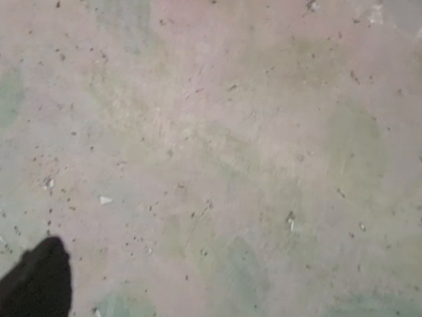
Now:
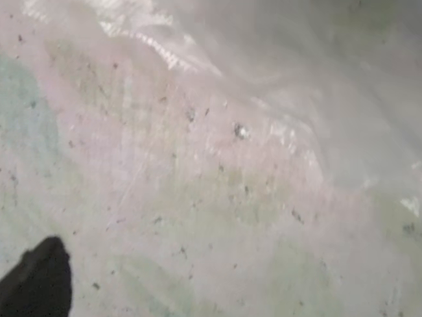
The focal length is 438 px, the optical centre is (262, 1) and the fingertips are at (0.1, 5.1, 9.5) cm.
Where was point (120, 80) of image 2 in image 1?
out of view
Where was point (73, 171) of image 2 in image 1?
[160, 47]
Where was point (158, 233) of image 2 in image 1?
[231, 99]
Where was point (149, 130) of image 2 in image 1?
[232, 7]
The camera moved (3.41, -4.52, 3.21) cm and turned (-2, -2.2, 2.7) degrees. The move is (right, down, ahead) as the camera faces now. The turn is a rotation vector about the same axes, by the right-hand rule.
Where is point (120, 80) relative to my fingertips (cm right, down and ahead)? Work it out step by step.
Match in image 1: out of view, so can't triangulate
Estimated depth ~ 15.0 cm
Right of the camera ~ -4.9 cm
Down from the camera ~ 2.5 cm
From the fingertips = (right, down, depth) - fingertips = (-4.9, 2.5, 15.0) - (0.1, 5.1, 9.5) = (-5.0, -2.6, 5.5) cm
Between the fingers? no
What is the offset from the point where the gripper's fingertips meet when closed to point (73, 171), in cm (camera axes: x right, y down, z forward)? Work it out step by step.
Match in image 1: (160, 47)
Lens distortion: small
Without the rotation = (160, 47) rotated by (2, 2.2, -2.7) degrees = (180, 36)
Parallax in y = 36 - 171 = -135 px
Pixels from centre = 36 - 1 = 35 px
Depth = (focal length * move down - pixels from centre * move ahead) / parallax = (438 * (-4.52) - 35 * 3.21) / (-135) = (-1979.76 - 112.35) / (-135) = -2092.11 / (-135) = 15.5 cm
Right of the camera ~ -6.7 cm
Down from the camera ~ 5.6 cm
From the fingertips = (right, down, depth) - fingertips = (-6.7, 5.6, 15.5) - (0.1, 5.1, 9.5) = (-6.8, 0.5, 6.0) cm
Between the fingers? no
